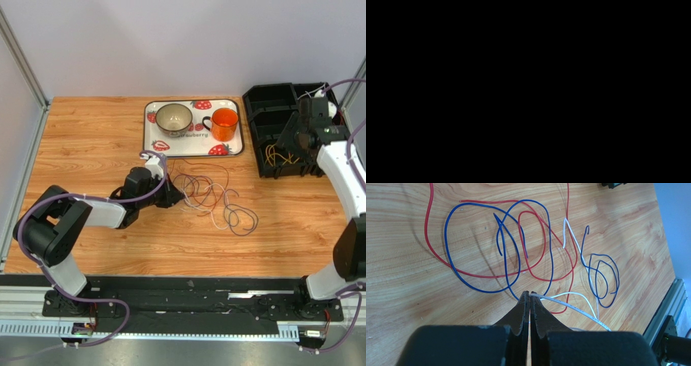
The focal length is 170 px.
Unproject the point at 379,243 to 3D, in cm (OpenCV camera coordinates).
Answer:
(-11.4, -2.4, 12.3)

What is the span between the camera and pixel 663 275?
1.563 feet

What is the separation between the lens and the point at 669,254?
52.5 cm

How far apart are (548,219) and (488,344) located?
0.207m

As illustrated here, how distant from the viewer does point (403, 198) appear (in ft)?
0.438

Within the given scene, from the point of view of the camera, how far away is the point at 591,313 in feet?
0.874

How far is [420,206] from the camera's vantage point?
0.460 ft

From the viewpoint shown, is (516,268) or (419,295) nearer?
(419,295)

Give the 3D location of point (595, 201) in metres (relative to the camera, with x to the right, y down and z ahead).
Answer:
(0.118, -0.135, 0.298)

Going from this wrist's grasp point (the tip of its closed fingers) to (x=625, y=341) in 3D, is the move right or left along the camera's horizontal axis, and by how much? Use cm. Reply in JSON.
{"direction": "right", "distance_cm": 1.9}

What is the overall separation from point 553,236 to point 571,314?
11.2cm

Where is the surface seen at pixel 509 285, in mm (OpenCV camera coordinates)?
(-23, 10, 173)

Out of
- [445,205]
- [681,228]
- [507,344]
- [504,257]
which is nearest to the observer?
[507,344]

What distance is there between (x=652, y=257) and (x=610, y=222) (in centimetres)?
21.9

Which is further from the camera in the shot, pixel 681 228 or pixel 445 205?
pixel 681 228

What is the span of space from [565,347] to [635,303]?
1.312ft

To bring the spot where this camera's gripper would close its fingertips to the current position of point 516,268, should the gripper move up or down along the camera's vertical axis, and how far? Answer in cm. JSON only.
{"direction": "up", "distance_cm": 2.8}

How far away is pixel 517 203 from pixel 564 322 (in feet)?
0.550

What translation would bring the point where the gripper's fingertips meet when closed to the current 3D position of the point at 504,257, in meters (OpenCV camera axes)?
(-0.028, -0.039, 0.033)

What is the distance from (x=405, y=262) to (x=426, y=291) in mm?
28

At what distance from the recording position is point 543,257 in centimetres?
21.6

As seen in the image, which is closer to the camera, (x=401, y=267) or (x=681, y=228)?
(x=401, y=267)

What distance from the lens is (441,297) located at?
5.67 inches

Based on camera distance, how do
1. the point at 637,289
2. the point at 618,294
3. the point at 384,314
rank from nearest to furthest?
the point at 384,314
the point at 618,294
the point at 637,289

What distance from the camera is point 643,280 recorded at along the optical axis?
1.291 ft

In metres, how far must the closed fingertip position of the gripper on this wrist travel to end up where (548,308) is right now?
0.074

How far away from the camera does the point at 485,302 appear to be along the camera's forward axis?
0.547 feet
